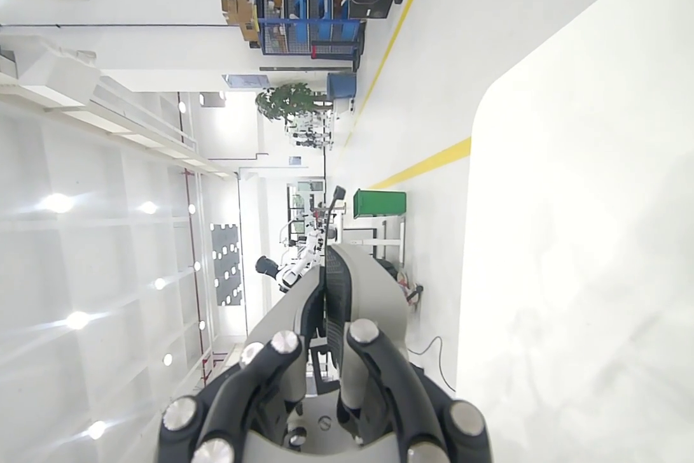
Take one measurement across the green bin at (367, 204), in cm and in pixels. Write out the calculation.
Real size ≈ 48.0 cm
Opposite edges: (353, 203), (406, 203)
Apparent size = 406 − 353 = 53 px
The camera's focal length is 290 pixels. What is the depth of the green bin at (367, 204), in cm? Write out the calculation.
Distance = focal length × real size ÷ apparent size = 290 × 48.0 ÷ 53 = 262.6 cm
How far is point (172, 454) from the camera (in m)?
0.06
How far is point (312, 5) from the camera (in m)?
3.74
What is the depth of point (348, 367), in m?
0.09
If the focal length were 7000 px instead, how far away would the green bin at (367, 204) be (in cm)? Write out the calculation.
Distance = focal length × real size ÷ apparent size = 7000 × 48.0 ÷ 53 = 6339.6 cm
